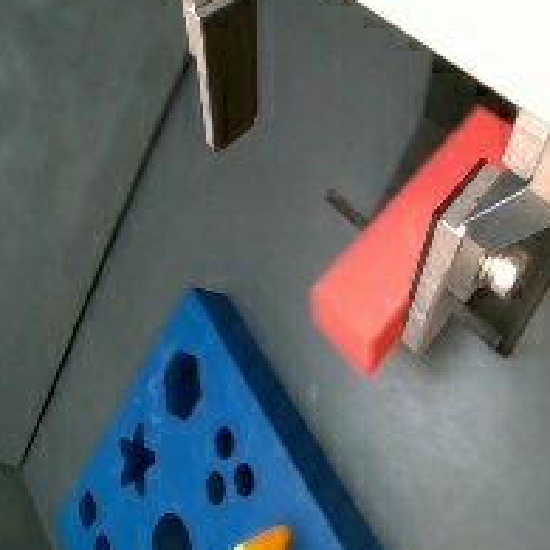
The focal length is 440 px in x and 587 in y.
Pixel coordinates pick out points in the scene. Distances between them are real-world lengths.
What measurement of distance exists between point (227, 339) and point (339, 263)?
140 mm

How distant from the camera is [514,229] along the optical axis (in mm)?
97

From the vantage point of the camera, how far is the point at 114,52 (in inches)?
17.72

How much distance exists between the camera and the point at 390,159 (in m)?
0.339

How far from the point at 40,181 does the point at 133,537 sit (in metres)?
0.288

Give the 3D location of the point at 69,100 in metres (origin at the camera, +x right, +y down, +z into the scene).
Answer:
(-0.207, -0.132, 0.454)

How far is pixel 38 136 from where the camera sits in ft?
1.501

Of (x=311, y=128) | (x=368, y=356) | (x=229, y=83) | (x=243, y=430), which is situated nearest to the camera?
(x=229, y=83)

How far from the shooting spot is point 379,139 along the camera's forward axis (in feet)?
1.136

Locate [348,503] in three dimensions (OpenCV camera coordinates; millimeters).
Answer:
(53, 124, 312)

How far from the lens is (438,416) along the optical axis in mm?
297

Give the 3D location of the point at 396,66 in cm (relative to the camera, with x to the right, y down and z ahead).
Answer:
(9.5, -12.2, 34.7)

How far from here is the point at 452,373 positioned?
0.969 ft

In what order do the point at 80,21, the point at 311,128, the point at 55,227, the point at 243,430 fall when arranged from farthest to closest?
the point at 55,227 → the point at 80,21 → the point at 311,128 → the point at 243,430

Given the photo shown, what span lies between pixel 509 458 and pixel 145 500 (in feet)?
0.903

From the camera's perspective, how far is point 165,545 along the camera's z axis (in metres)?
0.361

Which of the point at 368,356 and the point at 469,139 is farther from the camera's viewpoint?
the point at 469,139

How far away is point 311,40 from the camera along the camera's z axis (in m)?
0.392

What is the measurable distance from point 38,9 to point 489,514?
1.637 ft

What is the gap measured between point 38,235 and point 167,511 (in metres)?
0.276

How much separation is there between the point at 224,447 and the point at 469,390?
0.182 m

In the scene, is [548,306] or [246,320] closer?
[548,306]
